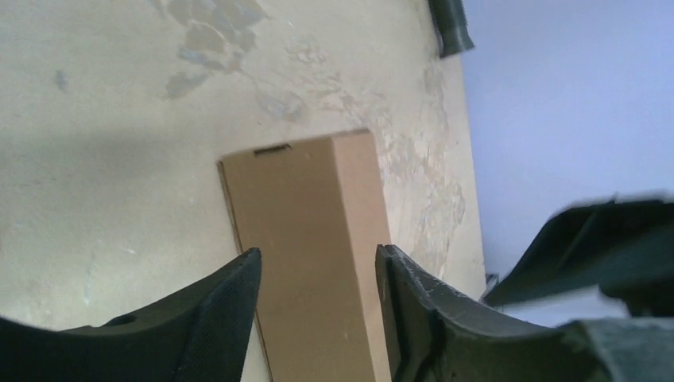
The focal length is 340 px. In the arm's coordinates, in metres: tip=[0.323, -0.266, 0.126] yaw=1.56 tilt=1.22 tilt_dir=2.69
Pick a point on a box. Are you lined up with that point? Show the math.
Box: pixel (303, 185)
Where the gripper would land if lowered straight down: (195, 250)
Gap right in the picture: about 0.029 m
Gap up in the picture: about 0.039 m
Picture right, in the arm's axes = (cos(yaw), sin(yaw)) = (cos(1.56), sin(1.56)) = (0.011, 1.000)
Picture up, in the arm's axes = (-sin(yaw), cos(yaw)) = (-1.000, 0.011)
Move = gap right * picture right + gap up * picture up = 0.029 * (0.011, 1.000) + 0.039 * (-1.000, 0.011) = (-0.039, 0.029) m
New position = tip + move = (0.323, -0.266) + (-0.039, 0.029) = (0.284, -0.237) m
Distance to move = sqrt((-0.039)^2 + 0.029^2) = 0.049 m
Lined up (within 0.02 m)? 0.049 >= 0.02, so no
